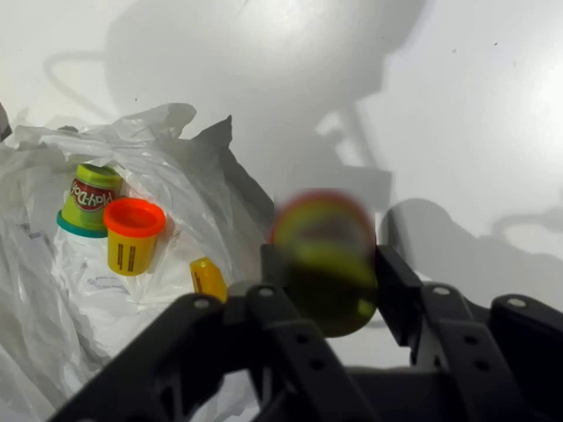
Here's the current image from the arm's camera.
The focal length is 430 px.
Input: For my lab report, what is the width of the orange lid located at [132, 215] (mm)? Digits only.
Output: 52
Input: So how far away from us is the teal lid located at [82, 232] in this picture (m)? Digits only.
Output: 0.368
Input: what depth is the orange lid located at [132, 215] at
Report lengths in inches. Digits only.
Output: 14.5
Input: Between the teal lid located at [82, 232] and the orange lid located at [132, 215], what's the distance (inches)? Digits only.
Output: 1.8
